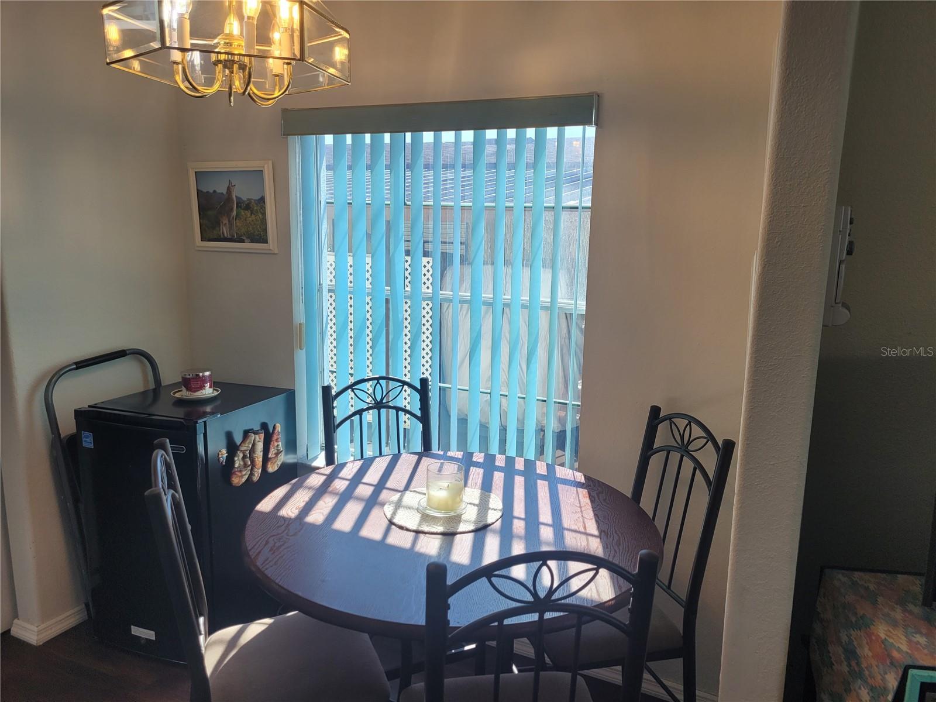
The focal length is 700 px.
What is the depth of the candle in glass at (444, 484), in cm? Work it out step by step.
Edges: (444, 460), (444, 515)
Real size ≈ 14.7 cm
Size in the image = 515 - 460 = 55 px
Depth = focal length * real size / size in the image = 700 * 14.7 / 55 = 187.1 cm
